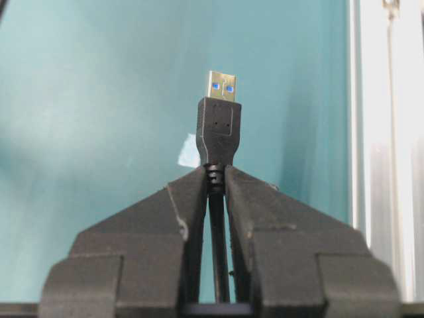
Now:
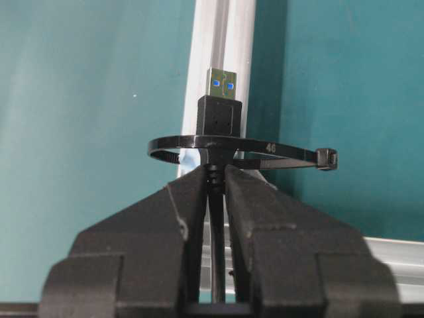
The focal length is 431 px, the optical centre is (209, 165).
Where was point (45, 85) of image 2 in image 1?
out of view
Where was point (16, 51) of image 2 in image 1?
out of view
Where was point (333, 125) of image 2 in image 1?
out of view
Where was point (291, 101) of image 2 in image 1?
out of view
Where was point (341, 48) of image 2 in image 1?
out of view
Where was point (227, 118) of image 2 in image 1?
moved
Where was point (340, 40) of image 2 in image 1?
out of view
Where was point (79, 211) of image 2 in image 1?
out of view
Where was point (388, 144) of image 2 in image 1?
out of view
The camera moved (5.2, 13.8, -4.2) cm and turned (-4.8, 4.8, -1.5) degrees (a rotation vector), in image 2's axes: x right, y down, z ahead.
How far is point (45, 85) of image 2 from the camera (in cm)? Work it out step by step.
Match in image 1: out of view, so can't triangulate
Estimated depth ≈ 23.0 cm
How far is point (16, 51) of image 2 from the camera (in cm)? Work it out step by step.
Match in image 1: out of view, so can't triangulate
Estimated depth ≈ 23.4 cm
